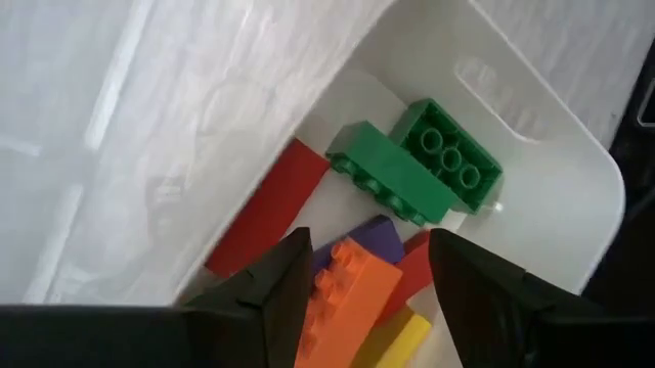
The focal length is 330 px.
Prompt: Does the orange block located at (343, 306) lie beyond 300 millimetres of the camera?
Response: Nope.

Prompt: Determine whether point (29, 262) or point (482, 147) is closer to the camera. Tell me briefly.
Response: Looks like point (29, 262).

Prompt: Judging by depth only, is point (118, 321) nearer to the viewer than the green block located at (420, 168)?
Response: Yep.

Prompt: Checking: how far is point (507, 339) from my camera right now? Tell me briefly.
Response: Estimated at 63 millimetres.

